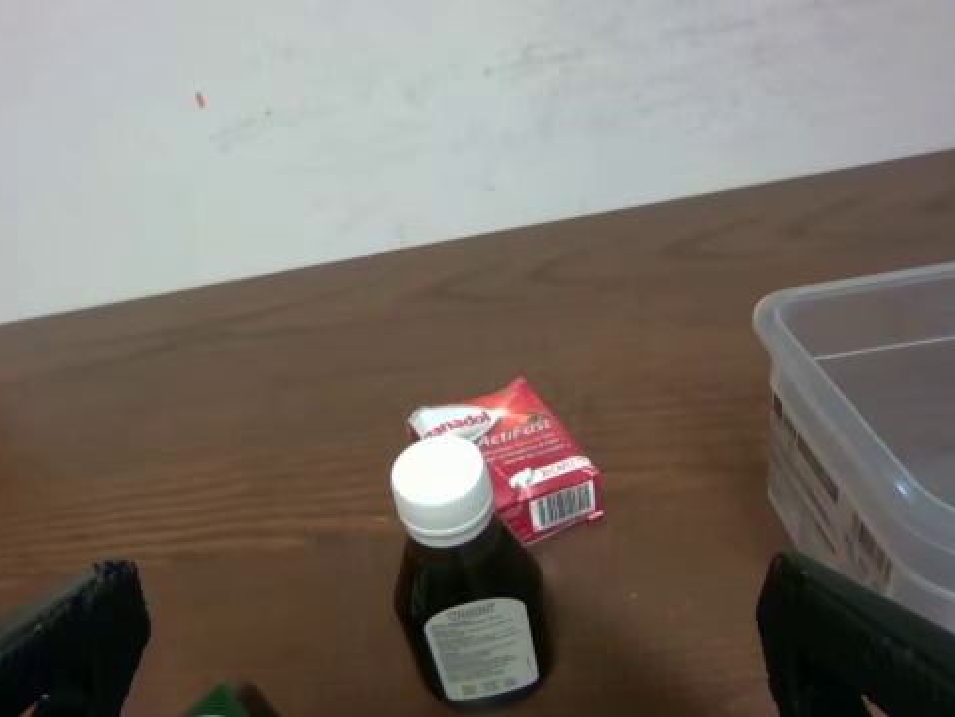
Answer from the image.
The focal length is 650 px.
Q: How far is it, along the gripper's heading, from the fingertips to the dark bottle? Answer in m.
A: 0.083 m
Q: Which direction, left or right, aligns the end effector with the dark bottle?
A: right
